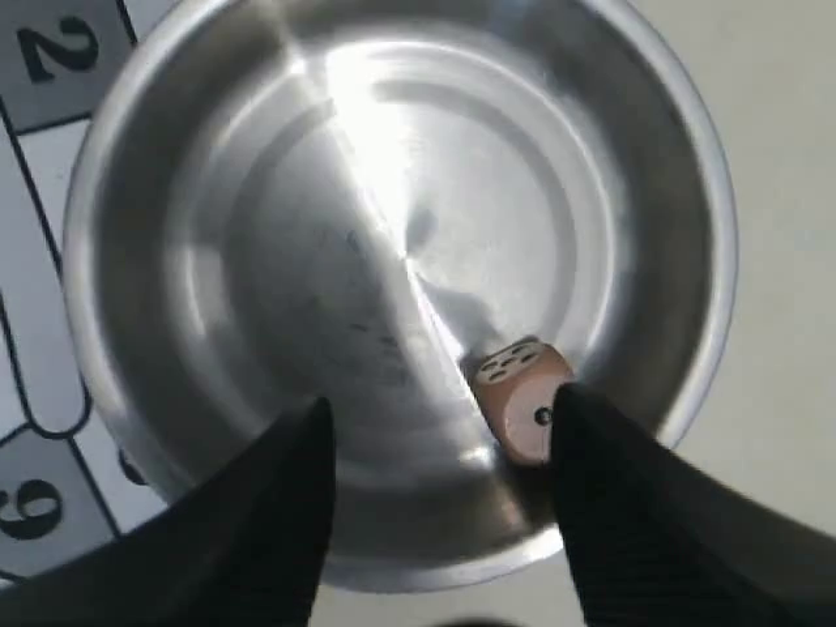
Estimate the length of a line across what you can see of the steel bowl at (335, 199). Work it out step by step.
Physical size ≈ 18.1 cm
Edge pixels: (67, 295), (732, 295)
Size in the image = 732 - 67 = 665 px
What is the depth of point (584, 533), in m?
0.101
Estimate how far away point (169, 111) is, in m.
0.178
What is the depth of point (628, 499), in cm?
8.0
